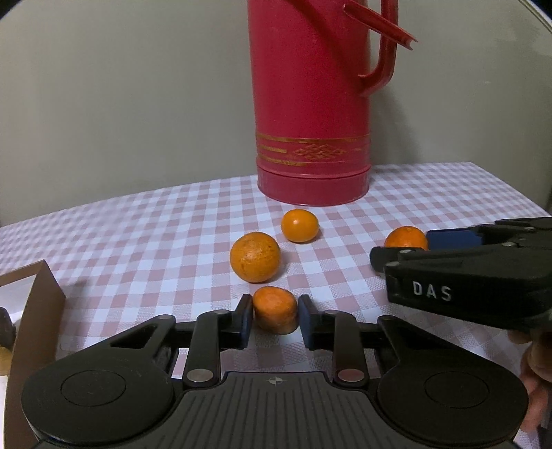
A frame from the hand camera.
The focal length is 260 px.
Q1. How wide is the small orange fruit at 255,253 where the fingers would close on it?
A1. roughly 37 millimetres

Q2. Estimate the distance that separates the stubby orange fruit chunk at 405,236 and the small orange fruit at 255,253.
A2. roughly 115 millimetres

